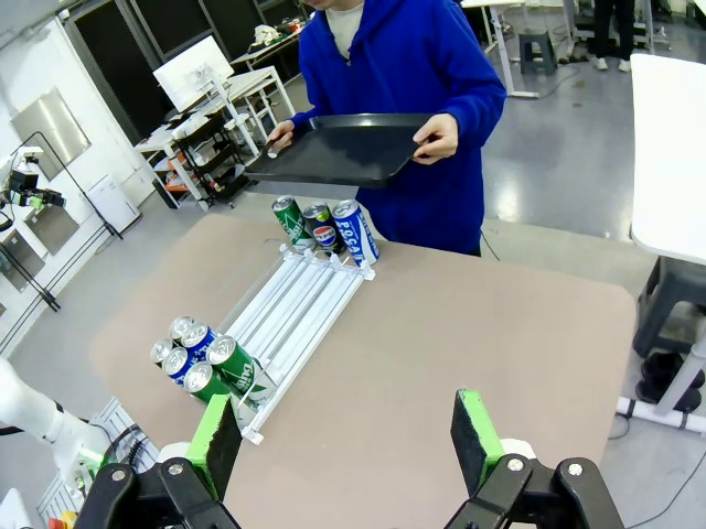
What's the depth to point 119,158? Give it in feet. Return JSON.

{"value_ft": 12.6}

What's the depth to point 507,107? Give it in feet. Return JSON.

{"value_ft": 9.5}

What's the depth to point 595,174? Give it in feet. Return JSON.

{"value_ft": 6.7}

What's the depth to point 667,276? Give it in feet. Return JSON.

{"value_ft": 3.4}

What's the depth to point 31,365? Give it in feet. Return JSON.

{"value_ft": 9.2}

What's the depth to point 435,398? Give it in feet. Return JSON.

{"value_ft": 1.8}

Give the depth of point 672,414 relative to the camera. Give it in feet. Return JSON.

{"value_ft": 3.4}

